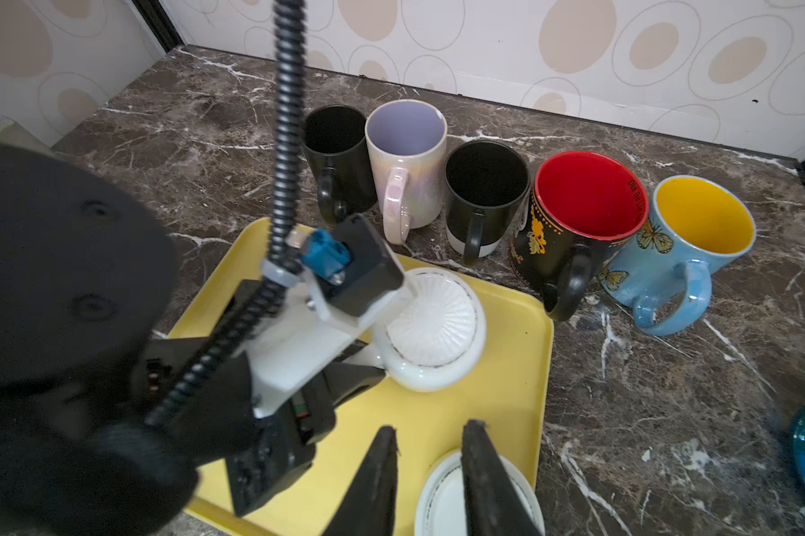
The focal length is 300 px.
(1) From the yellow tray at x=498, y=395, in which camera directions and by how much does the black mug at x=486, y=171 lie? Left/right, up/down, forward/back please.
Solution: left 3 millimetres / up 222 millimetres / forward 50 millimetres
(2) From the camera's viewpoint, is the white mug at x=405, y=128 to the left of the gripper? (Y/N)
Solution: Y
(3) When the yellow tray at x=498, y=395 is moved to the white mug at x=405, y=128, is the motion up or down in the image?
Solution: up
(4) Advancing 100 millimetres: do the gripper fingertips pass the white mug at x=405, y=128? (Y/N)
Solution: N
